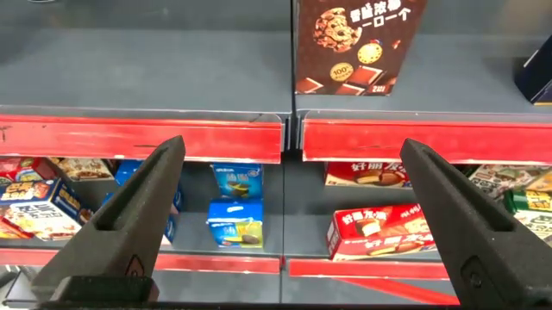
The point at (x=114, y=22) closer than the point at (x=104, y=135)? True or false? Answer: False.
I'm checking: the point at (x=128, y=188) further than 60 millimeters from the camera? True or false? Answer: True.
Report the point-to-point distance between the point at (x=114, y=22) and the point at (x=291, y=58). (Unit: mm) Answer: 241
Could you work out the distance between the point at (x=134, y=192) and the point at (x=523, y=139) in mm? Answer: 326
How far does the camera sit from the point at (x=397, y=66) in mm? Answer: 245
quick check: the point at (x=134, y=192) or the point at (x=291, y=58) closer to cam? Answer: point at (x=134, y=192)
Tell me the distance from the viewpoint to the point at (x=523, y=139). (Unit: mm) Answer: 260
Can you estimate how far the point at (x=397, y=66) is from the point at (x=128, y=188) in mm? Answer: 236
